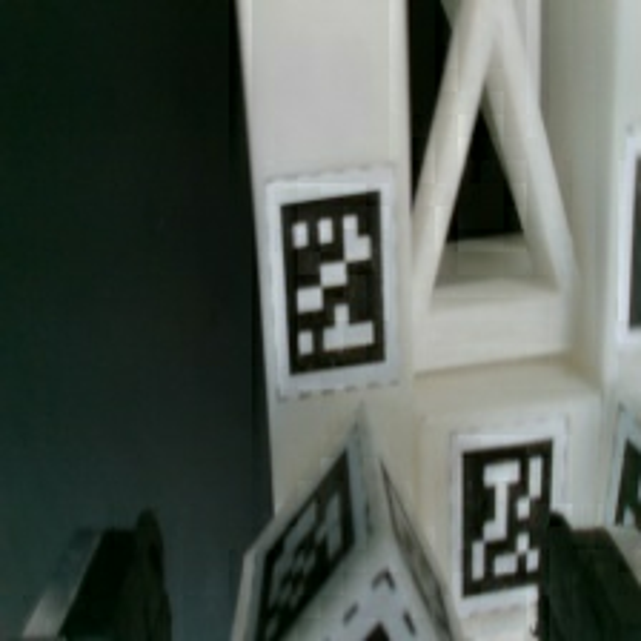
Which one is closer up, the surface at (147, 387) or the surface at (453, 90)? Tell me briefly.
Closer: the surface at (453, 90)
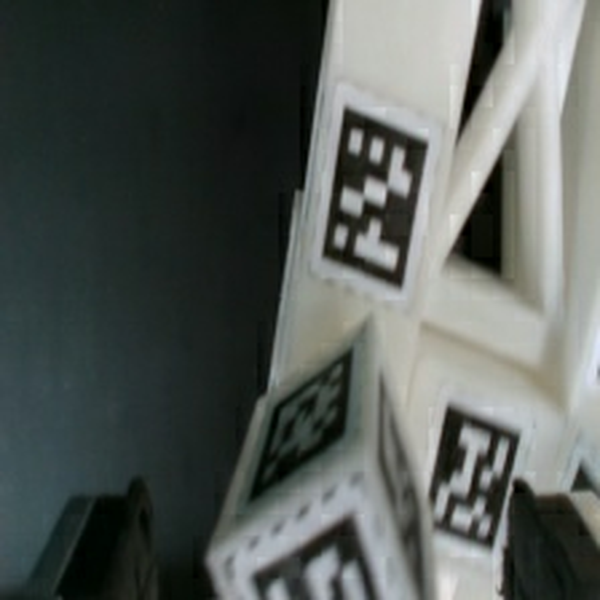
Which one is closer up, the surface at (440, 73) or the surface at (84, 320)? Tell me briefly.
Closer: the surface at (440, 73)
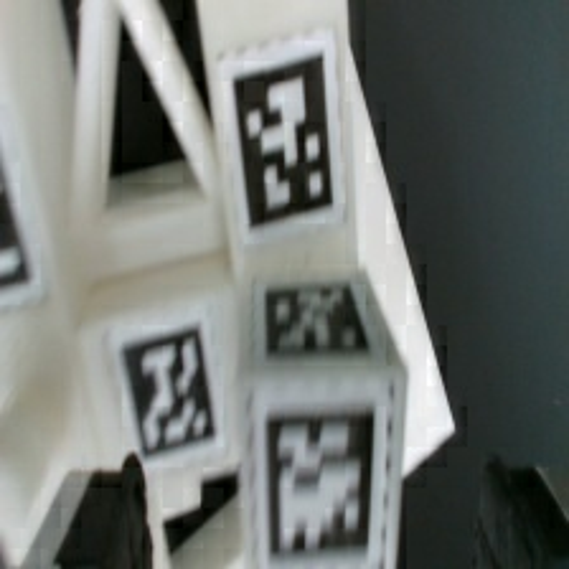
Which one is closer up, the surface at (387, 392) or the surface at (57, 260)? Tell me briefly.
Closer: the surface at (387, 392)
